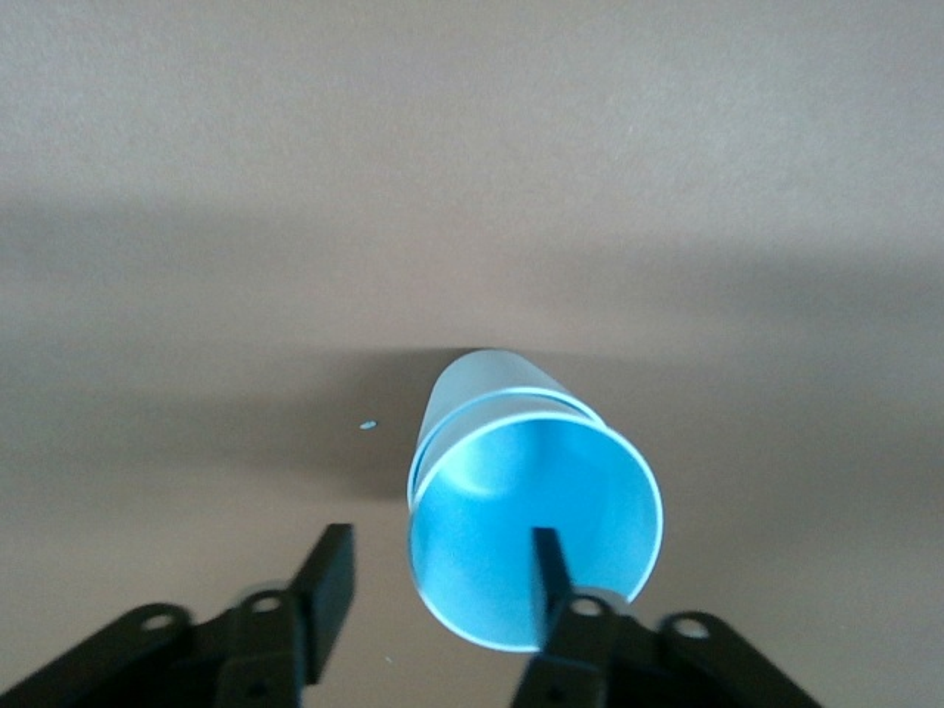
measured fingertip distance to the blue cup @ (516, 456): 11 centimeters
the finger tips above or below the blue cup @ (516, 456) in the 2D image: below
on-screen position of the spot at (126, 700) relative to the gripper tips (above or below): below
